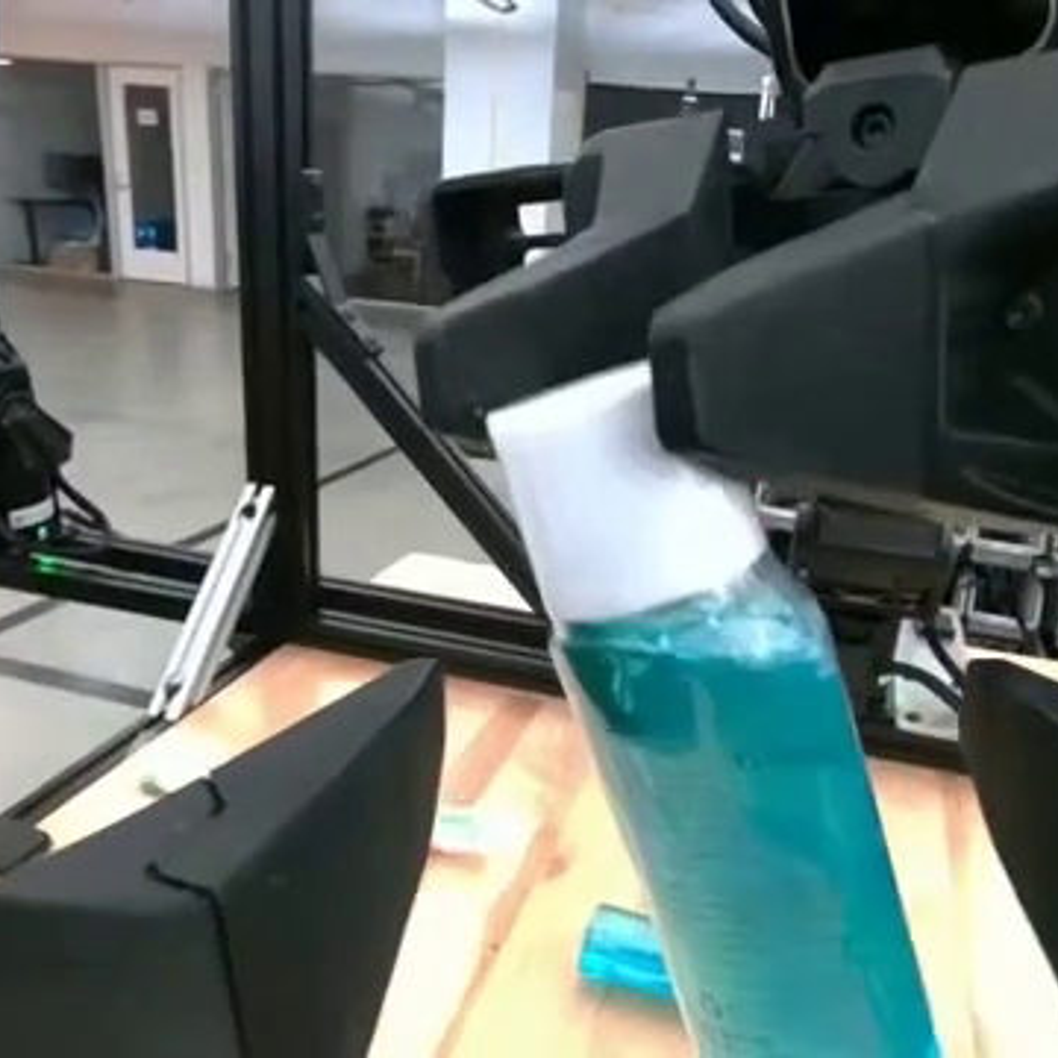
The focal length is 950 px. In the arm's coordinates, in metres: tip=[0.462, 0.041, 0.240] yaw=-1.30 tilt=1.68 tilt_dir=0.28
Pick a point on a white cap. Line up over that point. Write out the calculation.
White cap: at (642, 530)
Spot straight below the gripper: (701, 692)
Error right in the image ≈ -0.010 m
Error up in the image ≈ -0.020 m, ignoring height (the point only appears above the landing spot because of the viewpoint)
Image right, in the arm's axes = (cos(yaw), sin(yaw)) = (cos(-1.30), sin(-1.30)) = (0.267, -0.964)
Image up, in the arm's axes = (-sin(yaw), cos(yaw)) = (0.964, 0.267)
Move = error right × image right + error up × image up = -0.010 × (0.267, -0.964) + (-0.020) × (0.964, 0.267) = (-0.022, 0.004) m
Target = tip + move = (0.462, 0.041) + (-0.022, 0.004) = (0.440, 0.045) m
Length of the move = √((-0.022)² + 0.004²) = 0.022 m
Lined up to begin with (within 0.02 m)? 0.022 ≥ 0.02, so no
